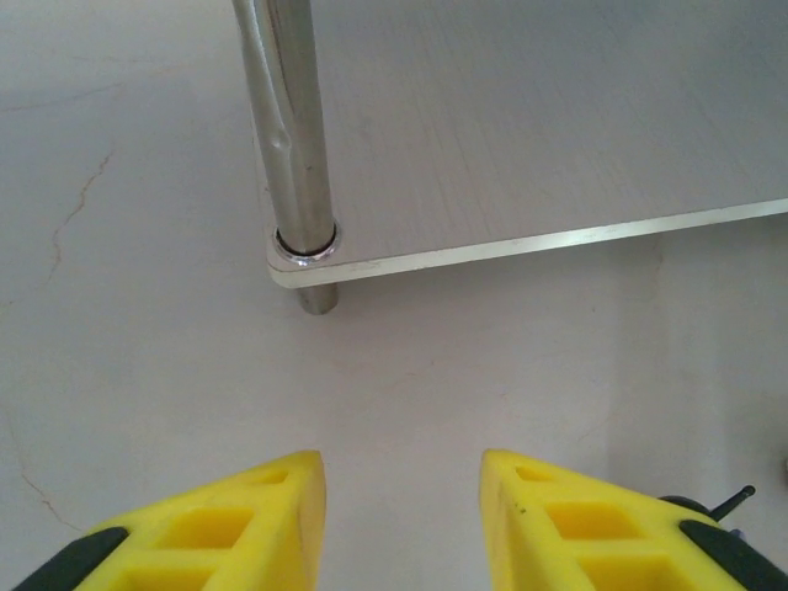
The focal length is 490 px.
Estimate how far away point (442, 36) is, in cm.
29.5
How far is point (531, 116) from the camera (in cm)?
26.9
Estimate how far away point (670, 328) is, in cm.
28.8
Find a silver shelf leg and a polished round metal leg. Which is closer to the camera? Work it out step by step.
Silver shelf leg: at (277, 36), depth: about 12.6 cm
Polished round metal leg: at (318, 301), depth: about 26.5 cm
Compare the depths: 12.6 < 26.5
Closer: silver shelf leg
